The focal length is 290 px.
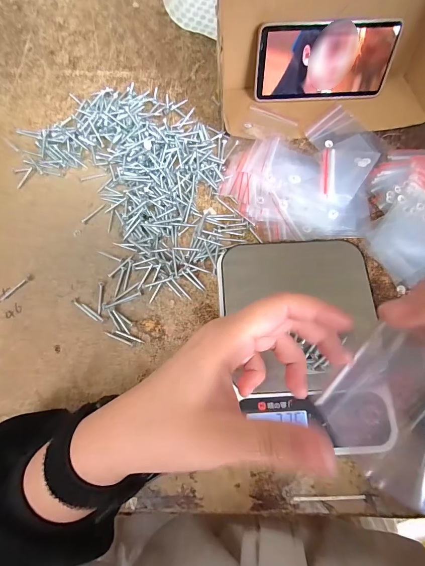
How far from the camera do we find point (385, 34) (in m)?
0.343

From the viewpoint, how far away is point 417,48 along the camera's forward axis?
1.233 ft

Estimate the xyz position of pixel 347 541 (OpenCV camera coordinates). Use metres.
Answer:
(0.131, 0.252, 0.286)

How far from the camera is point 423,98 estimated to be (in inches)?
14.99

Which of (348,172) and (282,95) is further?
(282,95)

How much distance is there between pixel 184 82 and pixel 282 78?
0.439 ft

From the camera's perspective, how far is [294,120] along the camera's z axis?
37.8 cm

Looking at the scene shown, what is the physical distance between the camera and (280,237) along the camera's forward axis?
33.0 cm

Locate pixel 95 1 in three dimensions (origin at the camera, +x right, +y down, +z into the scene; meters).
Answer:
(-0.182, -0.438, 0.458)

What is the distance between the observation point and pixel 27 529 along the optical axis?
0.166 metres

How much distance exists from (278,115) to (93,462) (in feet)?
1.358

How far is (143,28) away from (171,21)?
0.043 m

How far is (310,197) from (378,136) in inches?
5.31

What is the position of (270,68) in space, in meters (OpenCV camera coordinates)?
(0.072, -0.265, 0.363)

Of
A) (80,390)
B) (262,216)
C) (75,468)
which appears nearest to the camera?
(75,468)

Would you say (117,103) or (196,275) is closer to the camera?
(196,275)

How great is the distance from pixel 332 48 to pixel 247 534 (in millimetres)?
517

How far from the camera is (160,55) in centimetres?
42.3

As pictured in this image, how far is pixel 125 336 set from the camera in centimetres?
29.2

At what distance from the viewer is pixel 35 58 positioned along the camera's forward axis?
41.7cm

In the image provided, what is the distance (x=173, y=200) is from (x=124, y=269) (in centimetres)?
9.5

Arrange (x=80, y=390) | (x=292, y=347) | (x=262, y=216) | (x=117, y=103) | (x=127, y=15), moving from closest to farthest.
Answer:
1. (x=292, y=347)
2. (x=80, y=390)
3. (x=262, y=216)
4. (x=117, y=103)
5. (x=127, y=15)

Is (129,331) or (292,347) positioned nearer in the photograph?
(292,347)
